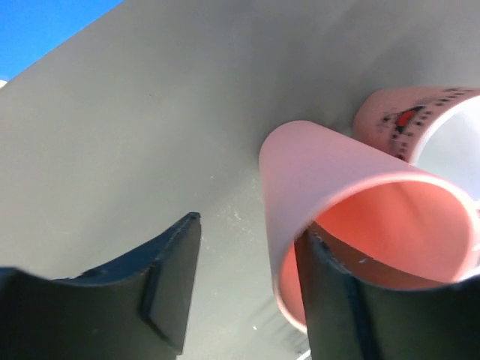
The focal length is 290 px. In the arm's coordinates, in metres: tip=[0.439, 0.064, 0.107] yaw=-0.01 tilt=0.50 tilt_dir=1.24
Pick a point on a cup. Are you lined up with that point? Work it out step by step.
Cup: pixel (394, 211)
Where the gripper would land: (227, 162)
Error right in the image ≈ 0.080 m
Error up in the image ≈ -0.001 m
Image right, in the arm's axes = (cos(yaw), sin(yaw)) = (cos(-0.01), sin(-0.01)) = (1.000, -0.010)
Image up, in the arm's axes = (-sin(yaw), cos(yaw)) = (0.010, 1.000)
Move = error right × image right + error up × image up = 0.080 × (1.000, -0.010) + (-0.001) × (0.010, 1.000) = (0.080, -0.002) m
New position = tip + move = (0.439, 0.064) + (0.080, -0.002) = (0.519, 0.062) m
Distance to move = √(0.080² + (-0.002)²) = 0.080 m
Lined up (within 0.02 m)? 0.080 ≥ 0.02, so no
